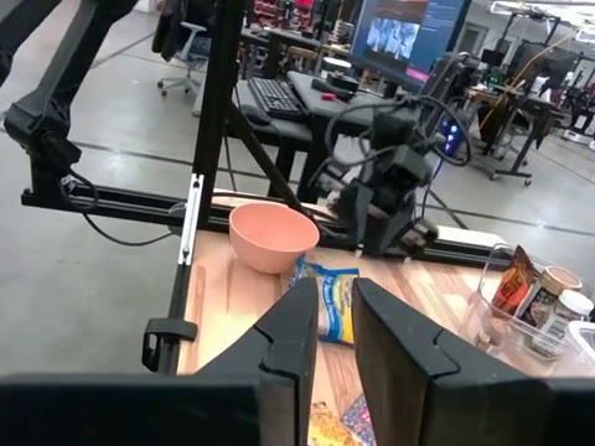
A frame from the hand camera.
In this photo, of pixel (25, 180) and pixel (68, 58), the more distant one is pixel (25, 180).
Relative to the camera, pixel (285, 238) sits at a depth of 704 mm.
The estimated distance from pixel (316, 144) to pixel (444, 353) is 1190 mm.
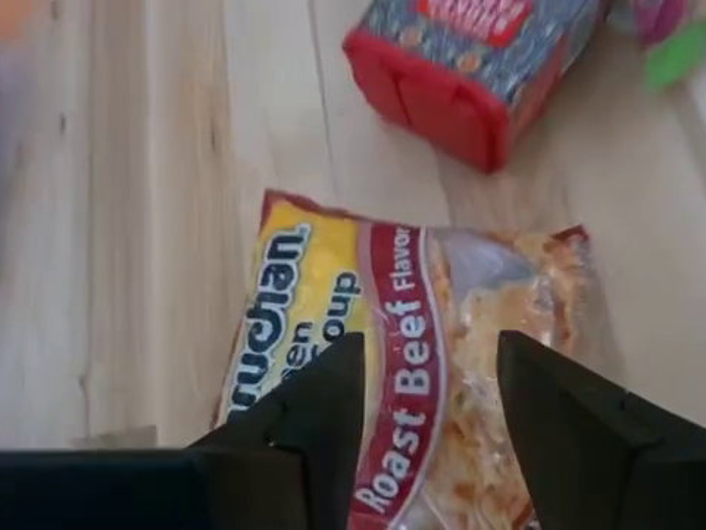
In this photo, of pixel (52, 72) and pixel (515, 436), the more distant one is pixel (52, 72).
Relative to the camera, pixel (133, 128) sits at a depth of 247 mm.
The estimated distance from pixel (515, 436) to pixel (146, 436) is 161 mm.
